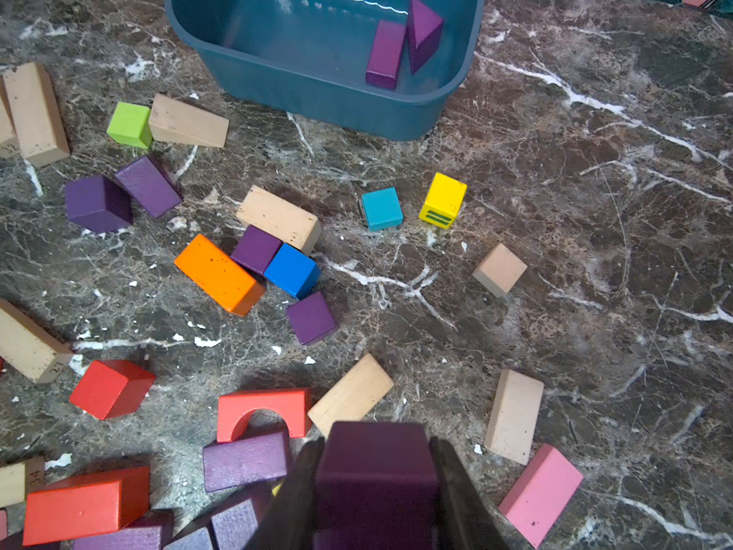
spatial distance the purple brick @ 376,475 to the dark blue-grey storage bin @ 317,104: 27.1 cm
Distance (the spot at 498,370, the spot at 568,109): 25.6 cm
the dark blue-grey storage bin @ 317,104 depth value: 26.8 cm
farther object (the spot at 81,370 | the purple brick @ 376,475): the spot at 81,370
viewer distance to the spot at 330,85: 23.5 cm
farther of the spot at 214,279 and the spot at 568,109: the spot at 568,109
